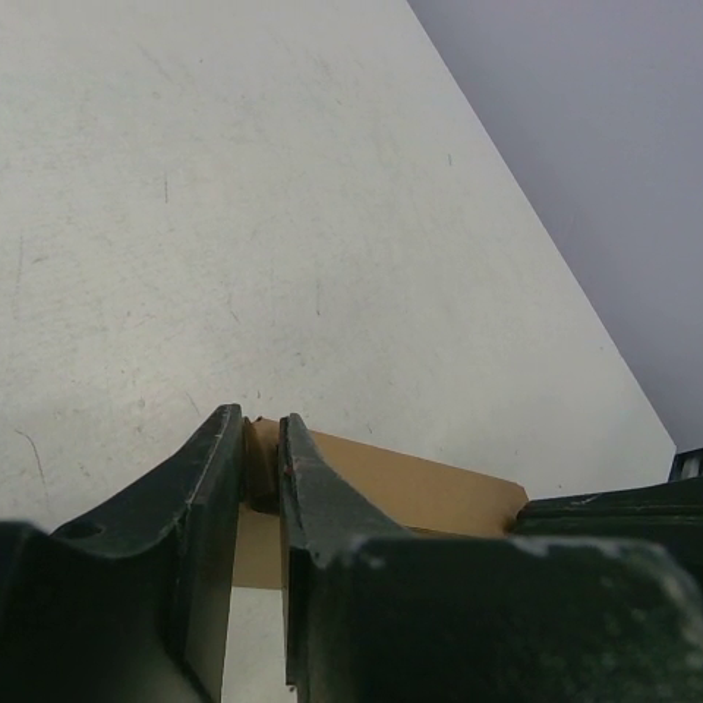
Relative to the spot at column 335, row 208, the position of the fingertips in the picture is lower.
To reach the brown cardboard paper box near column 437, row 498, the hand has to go right.
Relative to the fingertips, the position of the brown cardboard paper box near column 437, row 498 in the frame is lower.
